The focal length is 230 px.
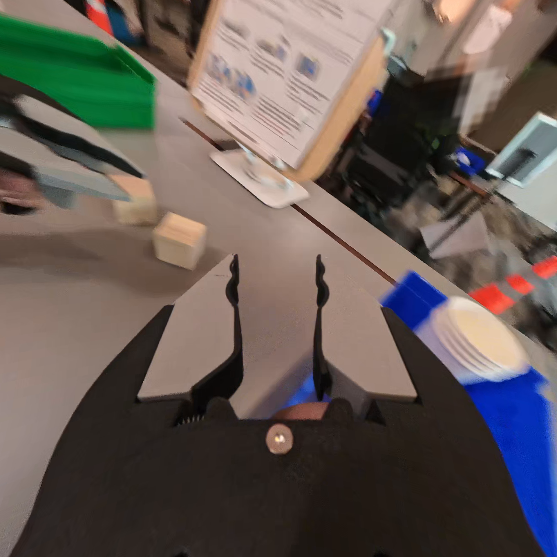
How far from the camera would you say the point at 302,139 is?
0.41 meters

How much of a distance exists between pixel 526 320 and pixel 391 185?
1.89m

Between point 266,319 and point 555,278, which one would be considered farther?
point 555,278

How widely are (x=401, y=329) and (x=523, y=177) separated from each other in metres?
1.97

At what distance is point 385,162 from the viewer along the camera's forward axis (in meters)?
1.64

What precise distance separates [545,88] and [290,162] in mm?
7954

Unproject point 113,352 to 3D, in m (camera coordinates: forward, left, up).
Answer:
(0.253, 0.179, -0.080)

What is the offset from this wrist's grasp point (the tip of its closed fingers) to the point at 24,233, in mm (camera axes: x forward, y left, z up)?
(151, 329, 44)

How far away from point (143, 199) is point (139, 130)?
0.33 metres

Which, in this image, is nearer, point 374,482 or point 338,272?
point 374,482

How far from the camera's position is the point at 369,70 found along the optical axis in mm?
352

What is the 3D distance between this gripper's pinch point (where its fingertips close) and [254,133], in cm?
39.3

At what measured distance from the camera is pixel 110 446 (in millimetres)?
52

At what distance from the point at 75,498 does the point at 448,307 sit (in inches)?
13.34

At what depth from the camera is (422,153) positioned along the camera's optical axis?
147.1 centimetres

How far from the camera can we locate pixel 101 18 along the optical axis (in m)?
2.40

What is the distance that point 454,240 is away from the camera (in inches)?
80.10

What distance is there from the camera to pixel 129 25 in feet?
10.20

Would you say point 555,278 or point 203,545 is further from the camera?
point 555,278

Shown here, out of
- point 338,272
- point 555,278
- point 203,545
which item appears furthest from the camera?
point 555,278

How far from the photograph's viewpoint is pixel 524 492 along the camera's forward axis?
0.23m

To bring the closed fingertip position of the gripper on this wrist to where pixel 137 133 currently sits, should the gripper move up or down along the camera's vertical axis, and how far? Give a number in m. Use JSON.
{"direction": "up", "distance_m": 0.324}

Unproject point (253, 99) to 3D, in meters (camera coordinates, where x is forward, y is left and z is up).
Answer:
(0.434, 0.047, 0.332)

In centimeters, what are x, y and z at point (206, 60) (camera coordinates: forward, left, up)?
(45.6, 14.1, 42.6)

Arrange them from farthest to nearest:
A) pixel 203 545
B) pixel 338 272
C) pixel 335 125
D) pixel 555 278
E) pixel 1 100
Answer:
pixel 555 278 → pixel 335 125 → pixel 1 100 → pixel 338 272 → pixel 203 545

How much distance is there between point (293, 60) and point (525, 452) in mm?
628

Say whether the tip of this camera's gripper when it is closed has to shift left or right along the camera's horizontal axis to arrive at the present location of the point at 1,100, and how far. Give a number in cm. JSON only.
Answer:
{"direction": "left", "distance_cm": 22.2}
